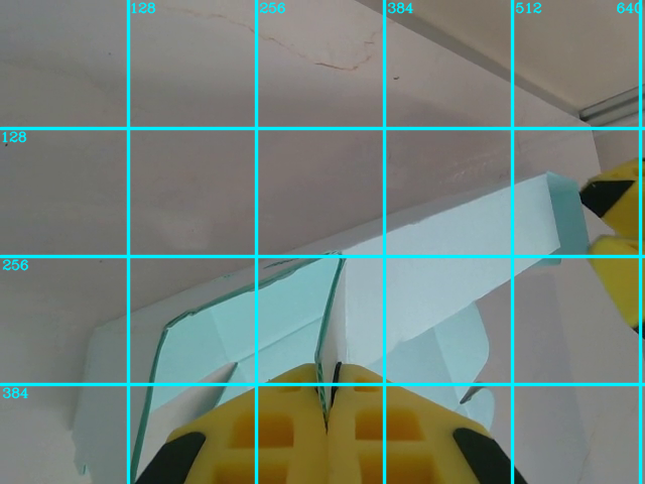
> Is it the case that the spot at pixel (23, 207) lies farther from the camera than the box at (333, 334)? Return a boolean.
true
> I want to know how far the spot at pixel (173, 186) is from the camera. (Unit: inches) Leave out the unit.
7
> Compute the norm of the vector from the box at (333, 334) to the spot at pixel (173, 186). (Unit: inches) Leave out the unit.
5
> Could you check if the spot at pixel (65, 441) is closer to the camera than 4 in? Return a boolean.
false
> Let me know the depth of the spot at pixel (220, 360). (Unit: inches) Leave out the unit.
7
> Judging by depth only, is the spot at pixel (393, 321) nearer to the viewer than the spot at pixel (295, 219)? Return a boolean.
true
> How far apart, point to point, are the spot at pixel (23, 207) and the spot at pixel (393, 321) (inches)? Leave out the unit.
6
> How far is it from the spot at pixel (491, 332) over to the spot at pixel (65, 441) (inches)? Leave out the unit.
11
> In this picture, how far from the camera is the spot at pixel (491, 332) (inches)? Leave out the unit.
13
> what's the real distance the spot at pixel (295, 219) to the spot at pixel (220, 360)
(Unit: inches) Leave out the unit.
3
